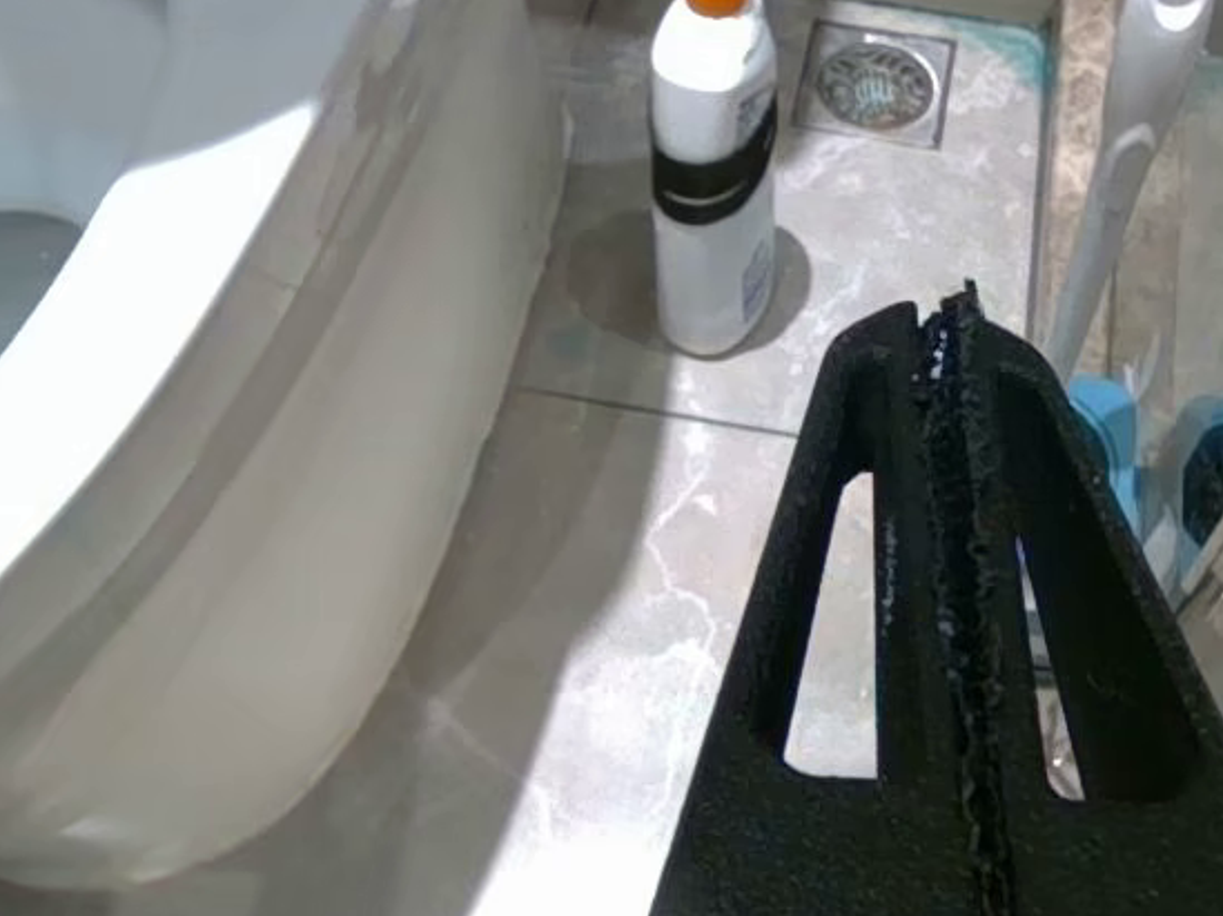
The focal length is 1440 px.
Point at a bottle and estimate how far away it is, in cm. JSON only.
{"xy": [709, 105], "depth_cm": 66.2}
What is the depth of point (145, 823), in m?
0.604
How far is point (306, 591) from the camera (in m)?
0.621
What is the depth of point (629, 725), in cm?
70.8
